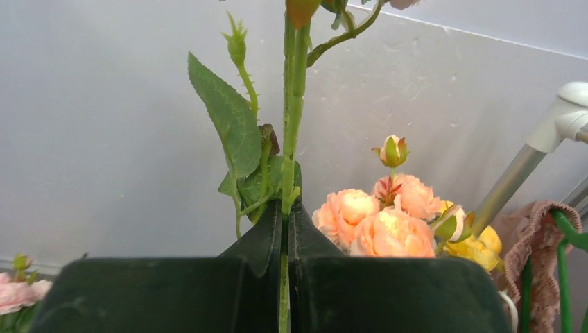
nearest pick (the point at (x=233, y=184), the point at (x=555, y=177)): the point at (x=233, y=184)
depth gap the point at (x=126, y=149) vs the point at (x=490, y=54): 10.7 centimeters
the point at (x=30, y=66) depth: 37.5 centimeters
